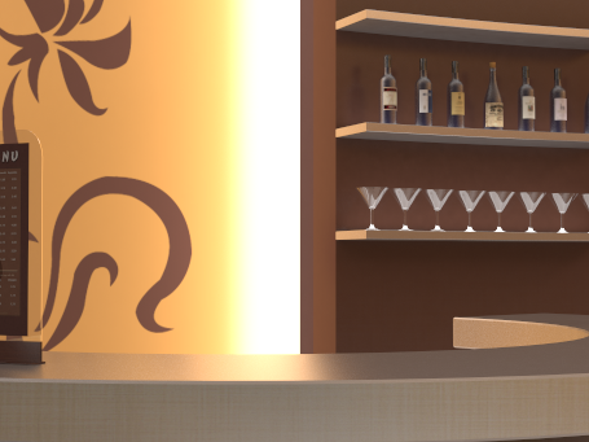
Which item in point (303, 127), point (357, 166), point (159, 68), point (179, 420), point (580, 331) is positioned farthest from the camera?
point (303, 127)

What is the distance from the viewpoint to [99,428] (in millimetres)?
1726

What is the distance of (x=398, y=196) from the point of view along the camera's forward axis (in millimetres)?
4699

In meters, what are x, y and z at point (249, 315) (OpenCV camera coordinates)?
(-0.21, 0.44, 5.37)

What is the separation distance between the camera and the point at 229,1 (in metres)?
5.36

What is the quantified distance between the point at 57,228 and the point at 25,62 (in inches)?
27.8

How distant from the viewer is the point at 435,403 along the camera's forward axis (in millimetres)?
1773

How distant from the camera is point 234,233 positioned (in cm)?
534

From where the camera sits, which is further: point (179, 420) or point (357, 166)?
point (357, 166)

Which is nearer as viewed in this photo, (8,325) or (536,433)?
(536,433)

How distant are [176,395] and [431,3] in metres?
3.53

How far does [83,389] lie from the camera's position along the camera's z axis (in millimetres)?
1731

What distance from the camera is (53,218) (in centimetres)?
483

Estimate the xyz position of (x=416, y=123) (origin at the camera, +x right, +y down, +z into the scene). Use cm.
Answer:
(50, -40, 476)

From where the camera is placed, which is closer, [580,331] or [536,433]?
[536,433]

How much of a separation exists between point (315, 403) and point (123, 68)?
3528 mm

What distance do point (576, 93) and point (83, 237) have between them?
2.28m

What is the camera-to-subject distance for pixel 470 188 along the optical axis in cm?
500

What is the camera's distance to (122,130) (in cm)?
503

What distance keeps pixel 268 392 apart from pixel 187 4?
3747 mm

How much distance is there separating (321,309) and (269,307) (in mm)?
655

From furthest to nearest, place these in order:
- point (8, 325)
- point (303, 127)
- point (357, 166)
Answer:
point (303, 127) > point (357, 166) > point (8, 325)

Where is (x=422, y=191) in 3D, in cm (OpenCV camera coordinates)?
(53, -12, 478)
